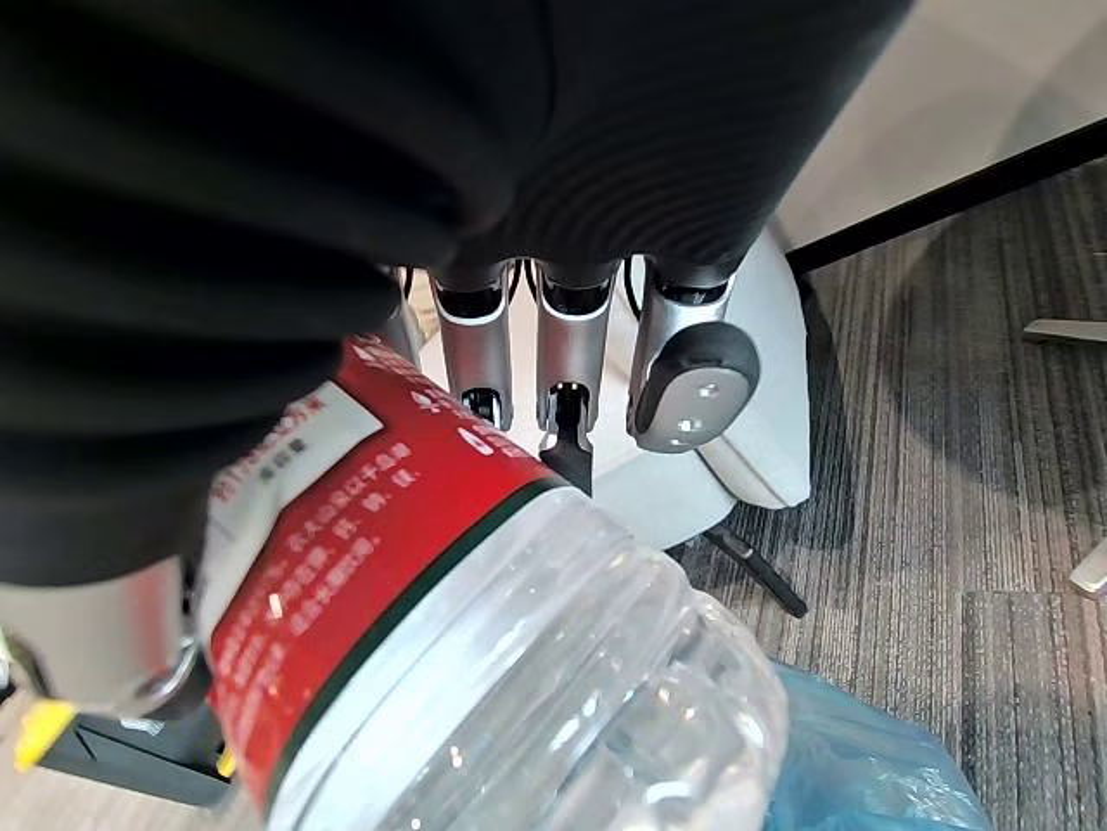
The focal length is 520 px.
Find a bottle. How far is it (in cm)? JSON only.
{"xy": [447, 648], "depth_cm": 6.5}
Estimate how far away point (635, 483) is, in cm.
51.5
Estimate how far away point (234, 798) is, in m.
1.161
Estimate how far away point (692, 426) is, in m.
0.122
